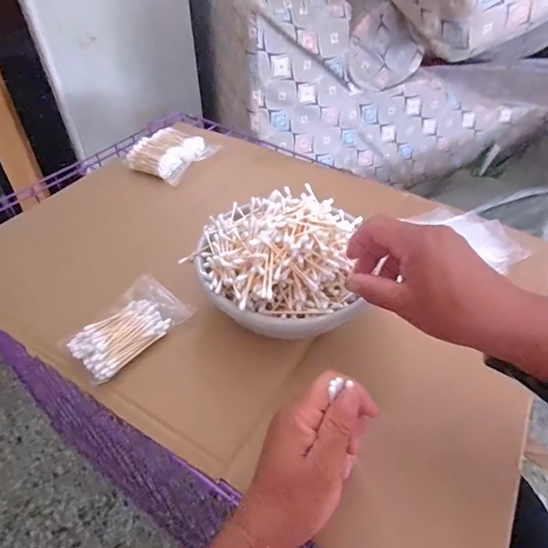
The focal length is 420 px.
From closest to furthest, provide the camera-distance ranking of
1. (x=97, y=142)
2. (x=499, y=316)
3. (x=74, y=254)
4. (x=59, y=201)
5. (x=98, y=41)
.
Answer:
(x=499, y=316) → (x=74, y=254) → (x=59, y=201) → (x=98, y=41) → (x=97, y=142)

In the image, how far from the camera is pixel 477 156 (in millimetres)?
1043

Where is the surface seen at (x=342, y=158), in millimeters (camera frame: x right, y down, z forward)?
(152, -256, 919)

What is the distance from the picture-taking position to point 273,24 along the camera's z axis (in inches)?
27.16

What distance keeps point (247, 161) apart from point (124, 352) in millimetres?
381

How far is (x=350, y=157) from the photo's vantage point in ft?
3.038

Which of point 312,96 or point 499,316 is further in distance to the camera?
point 312,96

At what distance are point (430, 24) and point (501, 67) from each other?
2.234 ft

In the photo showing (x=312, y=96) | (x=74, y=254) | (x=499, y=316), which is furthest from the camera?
(x=312, y=96)

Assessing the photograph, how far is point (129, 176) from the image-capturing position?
648mm

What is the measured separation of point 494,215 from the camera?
838mm

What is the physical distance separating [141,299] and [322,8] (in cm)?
59.2

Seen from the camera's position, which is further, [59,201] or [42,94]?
[42,94]

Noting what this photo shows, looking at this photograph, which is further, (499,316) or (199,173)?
(199,173)

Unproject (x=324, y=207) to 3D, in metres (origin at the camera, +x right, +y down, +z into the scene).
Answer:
(0.050, -0.067, 0.416)

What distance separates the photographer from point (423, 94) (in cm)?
88.2

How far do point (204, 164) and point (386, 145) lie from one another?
473mm

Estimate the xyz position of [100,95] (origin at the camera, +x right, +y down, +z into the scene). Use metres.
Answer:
(-0.407, -0.420, 0.978)

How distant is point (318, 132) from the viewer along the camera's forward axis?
0.865 m

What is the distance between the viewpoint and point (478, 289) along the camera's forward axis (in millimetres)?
274

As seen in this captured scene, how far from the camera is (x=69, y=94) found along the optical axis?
0.952 meters

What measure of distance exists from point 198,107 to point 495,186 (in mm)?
729

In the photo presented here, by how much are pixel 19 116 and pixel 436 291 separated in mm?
1132
